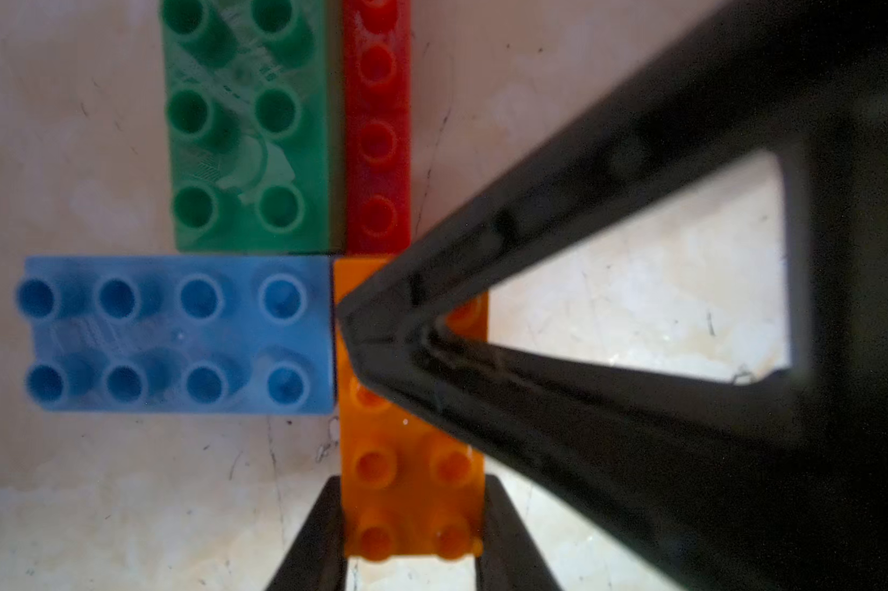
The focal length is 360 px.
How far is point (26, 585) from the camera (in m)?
0.12
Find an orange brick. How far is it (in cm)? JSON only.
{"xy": [413, 474], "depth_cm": 7.8}
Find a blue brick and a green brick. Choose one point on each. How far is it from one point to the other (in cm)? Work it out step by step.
Blue brick: at (158, 332), depth ≈ 7.2 cm
Green brick: at (251, 28), depth ≈ 7.3 cm
Difference in the image plane ≈ 6.0 cm
Depth difference = 7.3 − 7.2 = 0.1 cm
Distance = √(difference in the image plane² + depth difference²) = √(6.0² + 0.1²) = 6.0 cm
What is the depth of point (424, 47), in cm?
10.3
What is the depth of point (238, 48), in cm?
7.4
